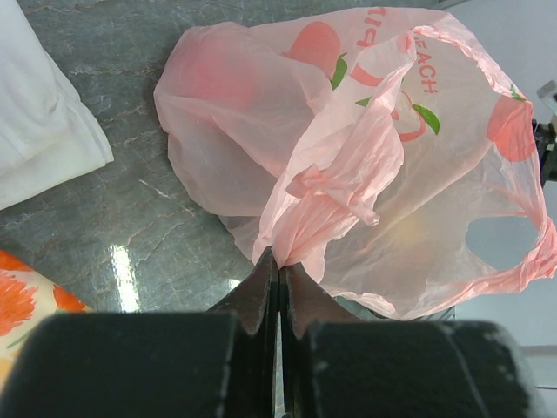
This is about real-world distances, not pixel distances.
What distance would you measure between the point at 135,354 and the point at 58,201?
28.4 centimetres

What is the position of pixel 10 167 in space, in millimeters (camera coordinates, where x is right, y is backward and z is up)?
(-182, -224, 28)

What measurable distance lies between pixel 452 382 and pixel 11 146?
27.7cm

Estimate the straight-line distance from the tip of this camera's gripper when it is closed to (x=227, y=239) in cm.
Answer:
24.0

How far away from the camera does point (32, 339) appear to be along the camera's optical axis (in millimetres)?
33

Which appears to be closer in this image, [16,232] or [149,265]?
[16,232]

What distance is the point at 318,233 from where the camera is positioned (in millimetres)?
129

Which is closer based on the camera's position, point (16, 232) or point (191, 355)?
point (191, 355)

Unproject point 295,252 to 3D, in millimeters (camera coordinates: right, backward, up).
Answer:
(4, -127, -16)

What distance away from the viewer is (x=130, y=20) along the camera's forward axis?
0.976ft

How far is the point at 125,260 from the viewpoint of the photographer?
11.88 inches

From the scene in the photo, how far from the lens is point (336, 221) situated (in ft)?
0.426

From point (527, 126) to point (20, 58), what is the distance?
405mm

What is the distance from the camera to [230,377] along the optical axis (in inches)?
1.33

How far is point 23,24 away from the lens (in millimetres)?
226

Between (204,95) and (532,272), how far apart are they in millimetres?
325

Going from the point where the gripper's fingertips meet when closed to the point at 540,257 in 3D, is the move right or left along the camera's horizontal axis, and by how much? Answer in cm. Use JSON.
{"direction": "right", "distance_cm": 22.9}

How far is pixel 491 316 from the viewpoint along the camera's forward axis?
0.859 m

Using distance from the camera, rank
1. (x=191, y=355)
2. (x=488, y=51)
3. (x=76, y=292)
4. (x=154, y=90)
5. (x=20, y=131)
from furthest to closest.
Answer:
1. (x=488, y=51)
2. (x=154, y=90)
3. (x=76, y=292)
4. (x=20, y=131)
5. (x=191, y=355)

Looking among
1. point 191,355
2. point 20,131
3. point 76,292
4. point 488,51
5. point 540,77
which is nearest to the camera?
point 191,355

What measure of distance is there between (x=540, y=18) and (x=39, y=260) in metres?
0.950

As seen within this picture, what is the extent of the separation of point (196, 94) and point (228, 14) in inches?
5.50

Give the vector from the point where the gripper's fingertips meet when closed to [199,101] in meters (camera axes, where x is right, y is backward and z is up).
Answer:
(-0.068, -0.134, 0.109)

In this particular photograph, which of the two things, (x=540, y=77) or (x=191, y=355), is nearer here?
(x=191, y=355)

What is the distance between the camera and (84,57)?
0.273m

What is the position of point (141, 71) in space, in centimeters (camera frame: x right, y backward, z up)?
(-12.8, -30.6, 12.5)

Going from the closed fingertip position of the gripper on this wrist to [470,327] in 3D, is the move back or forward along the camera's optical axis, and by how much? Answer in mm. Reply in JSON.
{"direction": "back", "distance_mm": 116}
